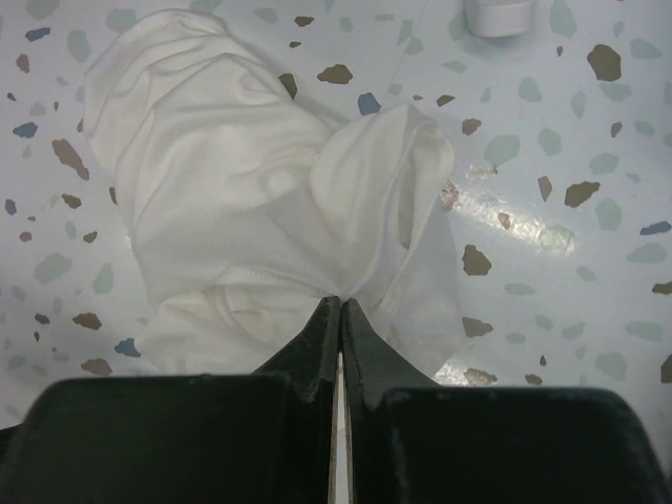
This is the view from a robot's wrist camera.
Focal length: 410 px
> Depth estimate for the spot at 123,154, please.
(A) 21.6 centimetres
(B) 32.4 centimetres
(A) 21.6 centimetres
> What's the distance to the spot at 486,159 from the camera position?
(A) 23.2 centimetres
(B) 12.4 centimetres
(A) 23.2 centimetres
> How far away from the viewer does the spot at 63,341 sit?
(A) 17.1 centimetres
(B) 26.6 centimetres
(B) 26.6 centimetres
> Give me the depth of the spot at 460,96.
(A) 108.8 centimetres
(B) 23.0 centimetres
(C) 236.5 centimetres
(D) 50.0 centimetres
(B) 23.0 centimetres
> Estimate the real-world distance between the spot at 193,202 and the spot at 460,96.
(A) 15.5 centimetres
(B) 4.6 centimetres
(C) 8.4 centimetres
(A) 15.5 centimetres
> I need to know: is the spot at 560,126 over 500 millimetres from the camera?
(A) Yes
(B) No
(B) No
